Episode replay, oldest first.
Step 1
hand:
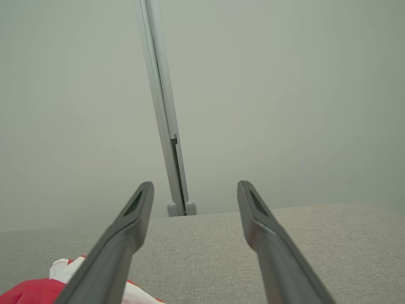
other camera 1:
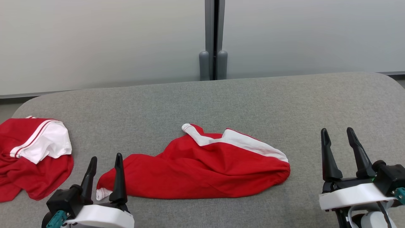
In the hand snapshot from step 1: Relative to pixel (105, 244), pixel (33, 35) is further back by 0.583 meters.
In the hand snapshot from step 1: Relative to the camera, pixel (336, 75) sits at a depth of 0.671 meters.
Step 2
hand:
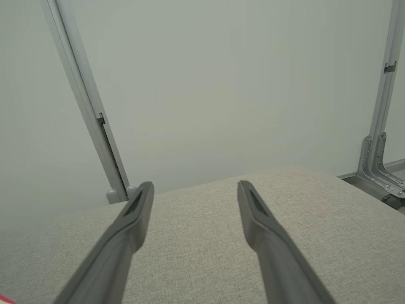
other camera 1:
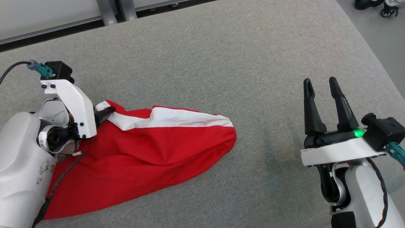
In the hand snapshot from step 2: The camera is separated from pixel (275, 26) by 0.651 meters.
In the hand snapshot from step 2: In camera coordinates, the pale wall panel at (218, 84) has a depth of 0.671 meters.
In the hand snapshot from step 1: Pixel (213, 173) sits 0.759 meters from the camera.
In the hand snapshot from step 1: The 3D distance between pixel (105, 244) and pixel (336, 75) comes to 0.794 meters.
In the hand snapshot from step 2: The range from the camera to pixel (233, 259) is 0.232 meters.
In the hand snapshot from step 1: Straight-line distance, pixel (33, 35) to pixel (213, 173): 0.747 meters.
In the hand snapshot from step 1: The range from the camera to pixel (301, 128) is 0.712 meters.
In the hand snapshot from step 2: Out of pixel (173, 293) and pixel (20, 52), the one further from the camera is pixel (20, 52).
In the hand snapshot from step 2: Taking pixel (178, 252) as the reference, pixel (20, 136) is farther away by 0.346 meters.
